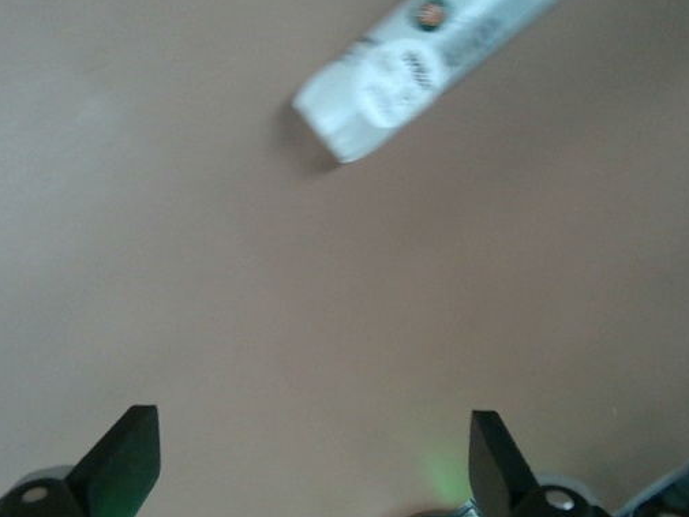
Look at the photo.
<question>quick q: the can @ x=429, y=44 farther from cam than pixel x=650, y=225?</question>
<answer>no</answer>
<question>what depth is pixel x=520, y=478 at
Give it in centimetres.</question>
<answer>11.7 centimetres</answer>
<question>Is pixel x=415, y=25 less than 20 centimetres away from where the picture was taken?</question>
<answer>no</answer>
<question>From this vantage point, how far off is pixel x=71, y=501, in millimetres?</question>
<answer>105 millimetres</answer>
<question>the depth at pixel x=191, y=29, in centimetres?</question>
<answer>41.7 centimetres</answer>
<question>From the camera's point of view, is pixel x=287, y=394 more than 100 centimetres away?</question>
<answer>no</answer>
